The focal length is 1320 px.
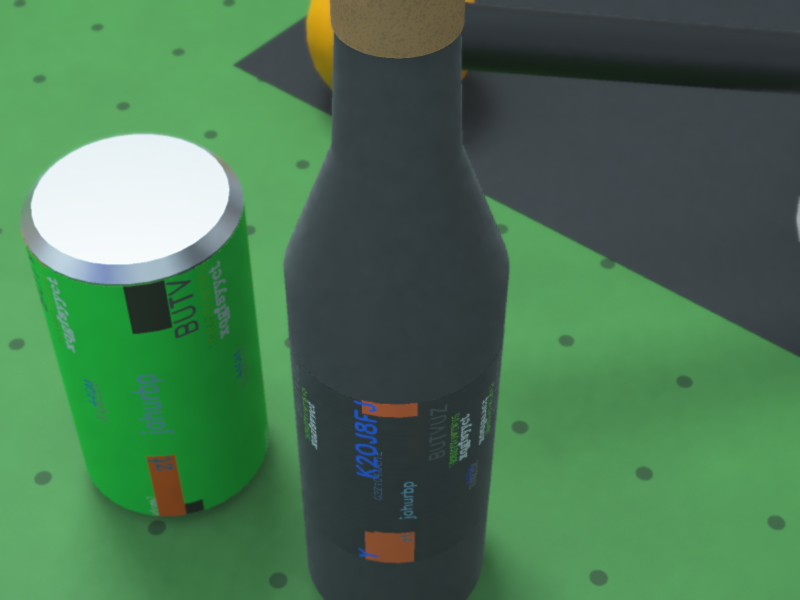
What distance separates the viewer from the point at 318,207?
0.33 metres

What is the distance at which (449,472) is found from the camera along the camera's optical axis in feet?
1.23

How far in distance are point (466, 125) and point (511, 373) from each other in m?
0.15

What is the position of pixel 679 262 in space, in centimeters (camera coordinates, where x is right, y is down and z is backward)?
(11.6, -1.6, -54.7)

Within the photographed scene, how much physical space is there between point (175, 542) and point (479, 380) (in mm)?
151

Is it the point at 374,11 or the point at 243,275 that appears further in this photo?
the point at 243,275

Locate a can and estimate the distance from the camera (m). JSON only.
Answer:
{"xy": [152, 319], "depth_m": 0.383}

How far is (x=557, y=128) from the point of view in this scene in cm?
60.8

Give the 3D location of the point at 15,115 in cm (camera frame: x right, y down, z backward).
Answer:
(-17.9, -8.6, -61.4)

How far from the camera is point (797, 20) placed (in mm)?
670

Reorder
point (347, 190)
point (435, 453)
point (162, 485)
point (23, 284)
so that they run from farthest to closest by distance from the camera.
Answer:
1. point (23, 284)
2. point (162, 485)
3. point (435, 453)
4. point (347, 190)

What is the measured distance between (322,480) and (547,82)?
0.31 metres

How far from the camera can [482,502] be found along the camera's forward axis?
405 millimetres

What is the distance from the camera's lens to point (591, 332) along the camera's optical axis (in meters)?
0.52

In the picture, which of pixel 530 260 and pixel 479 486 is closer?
pixel 479 486

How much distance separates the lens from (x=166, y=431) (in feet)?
1.38

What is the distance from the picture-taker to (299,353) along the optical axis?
35.4 cm

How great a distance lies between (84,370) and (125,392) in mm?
14
